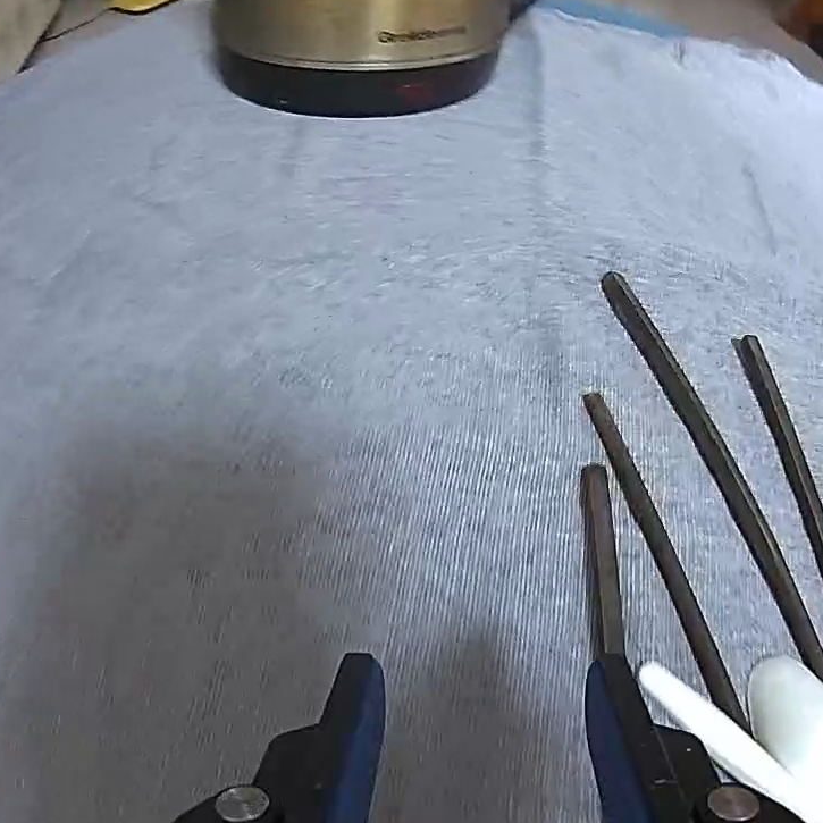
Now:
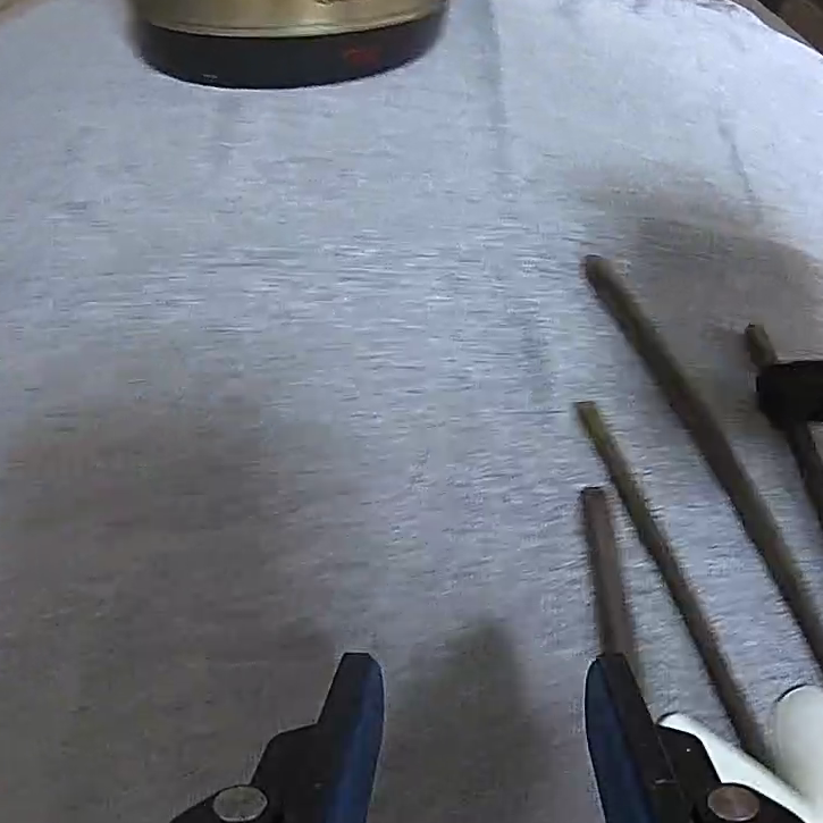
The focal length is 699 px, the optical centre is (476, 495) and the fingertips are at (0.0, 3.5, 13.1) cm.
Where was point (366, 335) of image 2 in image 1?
[404, 328]
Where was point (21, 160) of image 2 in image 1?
[108, 161]
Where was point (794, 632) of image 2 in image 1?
[772, 609]
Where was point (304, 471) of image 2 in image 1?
[333, 453]
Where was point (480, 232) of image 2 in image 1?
[512, 247]
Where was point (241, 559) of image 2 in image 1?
[266, 544]
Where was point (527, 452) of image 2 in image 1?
[536, 431]
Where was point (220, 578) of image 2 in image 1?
[246, 564]
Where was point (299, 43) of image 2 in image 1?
[362, 77]
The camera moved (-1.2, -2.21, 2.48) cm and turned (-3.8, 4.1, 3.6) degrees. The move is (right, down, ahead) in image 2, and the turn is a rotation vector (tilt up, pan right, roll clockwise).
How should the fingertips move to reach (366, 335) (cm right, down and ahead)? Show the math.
Same point in image 1: (404, 328)
Lens distortion: small
Without the rotation = (404, 328) rotated by (3.8, -4.1, -3.6) degrees = (339, 283)
Parallax in y = 283 - 335 = -52 px
Pixels from centre = 283 - 495 = -212 px
Depth = (focal length * move down - pixels from centre * move ahead) / parallax = (699 * (-2.21) - (-212) * 2.48) / (-52) = (-1544.79 - (-525.76)) / (-52) = -1019.03 / (-52) = 19.6 cm
Right of the camera ~ -3.2 cm
Down from the camera ~ -4.6 cm
From the fingertips = (right, down, depth) - fingertips = (-3.2, -4.6, 19.6) - (0.0, 3.5, 13.1) = (-3.2, -8.1, 6.5) cm
Between the fingers? no
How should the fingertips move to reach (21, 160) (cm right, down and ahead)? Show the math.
Same point in image 1: (108, 161)
Lens distortion: too large to triangulate
Depth ~ 20.6 cm
Right of the camera ~ -17.8 cm
Down from the camera ~ -13.1 cm
From the fingertips = (right, down, depth) - fingertips = (-17.8, -13.1, 20.6) - (0.0, 3.5, 13.1) = (-17.8, -16.6, 7.5) cm
Between the fingers? no
